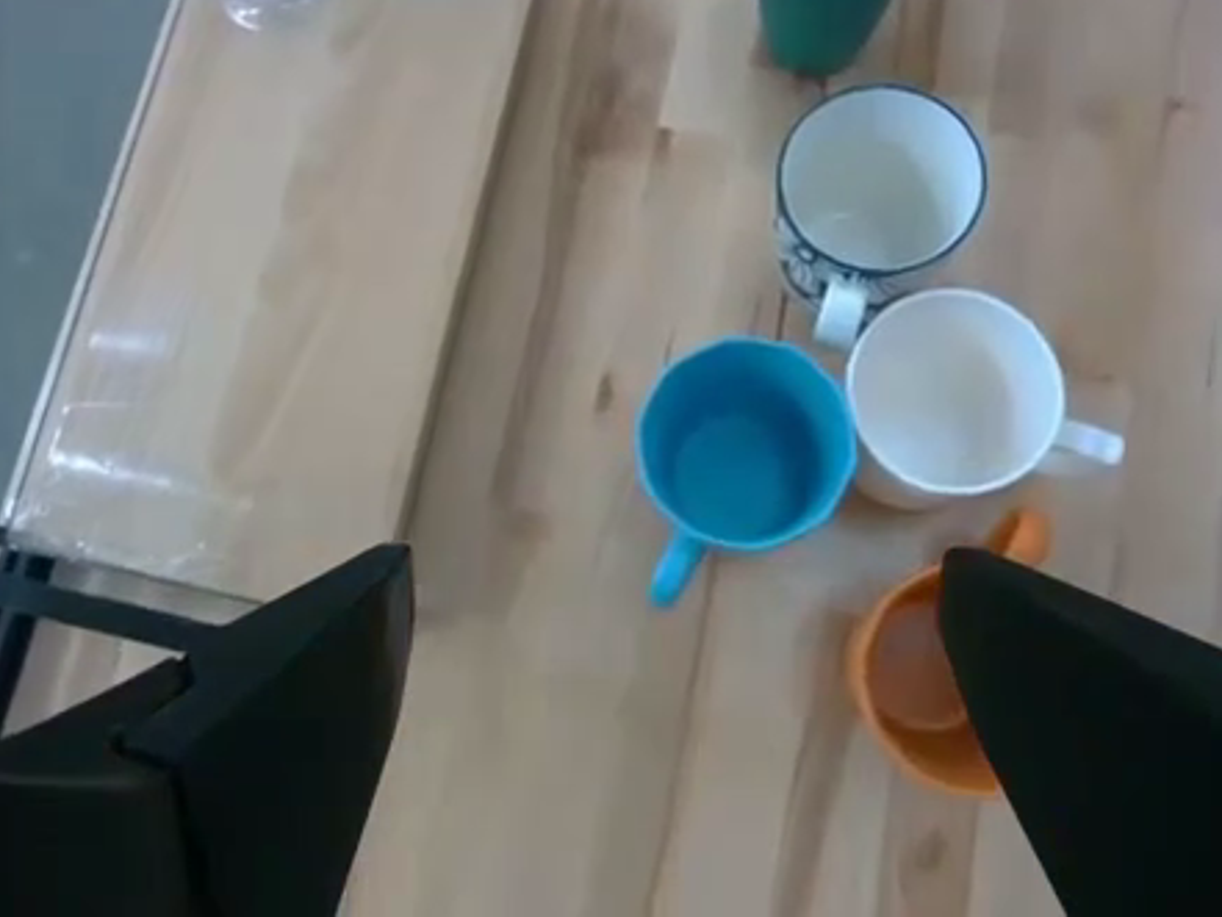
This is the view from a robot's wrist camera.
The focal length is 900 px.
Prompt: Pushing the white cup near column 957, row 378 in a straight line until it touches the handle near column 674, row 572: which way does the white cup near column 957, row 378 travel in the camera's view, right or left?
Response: Left

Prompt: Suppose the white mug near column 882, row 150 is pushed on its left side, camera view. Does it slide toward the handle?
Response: No

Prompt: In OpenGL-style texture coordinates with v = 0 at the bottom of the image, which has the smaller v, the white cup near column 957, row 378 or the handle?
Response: The handle

